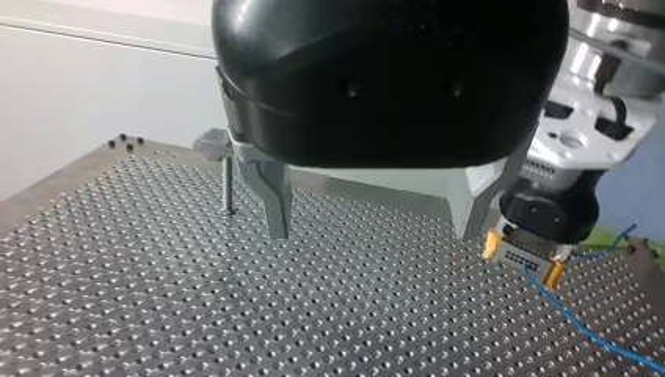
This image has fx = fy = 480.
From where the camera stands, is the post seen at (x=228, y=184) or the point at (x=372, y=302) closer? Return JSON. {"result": "point at (x=372, y=302)"}
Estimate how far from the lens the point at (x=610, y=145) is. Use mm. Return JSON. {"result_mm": 277}
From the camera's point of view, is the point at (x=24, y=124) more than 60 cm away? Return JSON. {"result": true}
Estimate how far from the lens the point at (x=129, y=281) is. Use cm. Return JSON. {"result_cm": 48.2}
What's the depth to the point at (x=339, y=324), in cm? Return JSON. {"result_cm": 46.3}
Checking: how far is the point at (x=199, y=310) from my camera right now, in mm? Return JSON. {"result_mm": 458}
